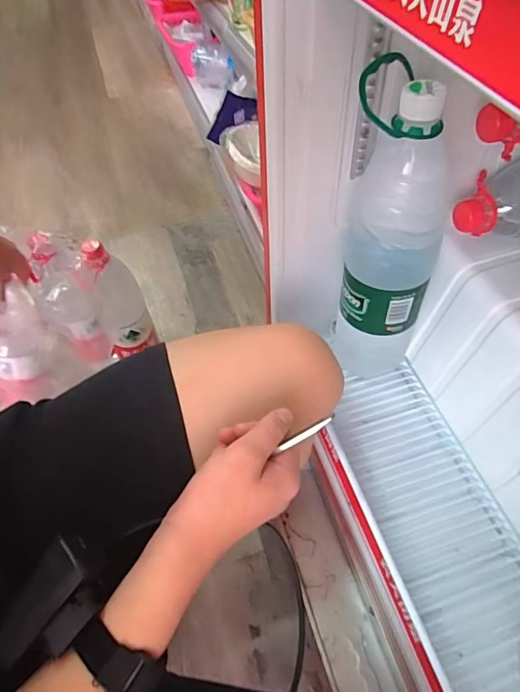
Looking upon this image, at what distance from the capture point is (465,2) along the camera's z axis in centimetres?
17.7

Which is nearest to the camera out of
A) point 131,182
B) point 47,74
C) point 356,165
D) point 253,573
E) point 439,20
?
point 439,20

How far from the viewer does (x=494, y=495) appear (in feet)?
1.529

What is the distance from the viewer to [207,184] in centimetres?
120.5

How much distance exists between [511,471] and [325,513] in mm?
212

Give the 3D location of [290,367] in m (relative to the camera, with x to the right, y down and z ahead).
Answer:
(0.027, 0.019, 0.398)

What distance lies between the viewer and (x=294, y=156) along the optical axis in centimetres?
42.9

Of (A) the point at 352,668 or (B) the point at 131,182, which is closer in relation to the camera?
(A) the point at 352,668

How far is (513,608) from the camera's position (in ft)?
1.351

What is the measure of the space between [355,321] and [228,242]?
2.230 feet

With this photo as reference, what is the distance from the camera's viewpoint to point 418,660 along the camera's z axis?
1.270 feet

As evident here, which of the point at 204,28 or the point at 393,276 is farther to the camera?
the point at 204,28

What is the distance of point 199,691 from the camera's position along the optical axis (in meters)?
0.355

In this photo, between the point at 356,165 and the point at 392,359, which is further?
the point at 392,359

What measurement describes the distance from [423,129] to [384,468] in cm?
34.0

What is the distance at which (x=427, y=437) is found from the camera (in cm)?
51.3

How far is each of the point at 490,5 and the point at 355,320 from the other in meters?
0.329

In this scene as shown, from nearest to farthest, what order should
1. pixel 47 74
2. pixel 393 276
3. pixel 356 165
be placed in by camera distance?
pixel 356 165
pixel 393 276
pixel 47 74

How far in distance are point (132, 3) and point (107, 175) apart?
1391mm

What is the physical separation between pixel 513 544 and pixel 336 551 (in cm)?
18.2

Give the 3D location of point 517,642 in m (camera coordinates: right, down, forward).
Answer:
(0.228, 0.263, 0.394)

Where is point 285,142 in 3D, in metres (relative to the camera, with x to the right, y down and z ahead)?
(0.024, -0.192, 0.419)

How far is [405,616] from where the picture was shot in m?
0.401
